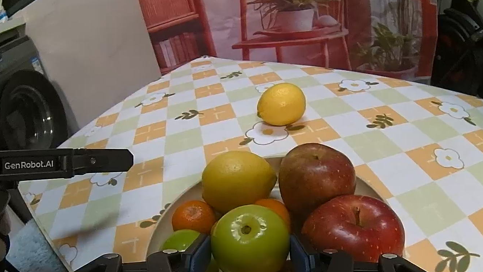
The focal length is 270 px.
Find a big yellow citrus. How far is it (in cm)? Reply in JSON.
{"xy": [238, 181], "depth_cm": 21.2}
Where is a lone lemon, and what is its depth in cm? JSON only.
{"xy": [281, 104], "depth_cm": 32.3}
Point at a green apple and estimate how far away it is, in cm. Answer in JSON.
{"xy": [250, 241], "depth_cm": 12.6}
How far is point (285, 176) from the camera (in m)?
0.204
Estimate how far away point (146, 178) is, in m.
0.318
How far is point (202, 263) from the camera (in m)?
0.116
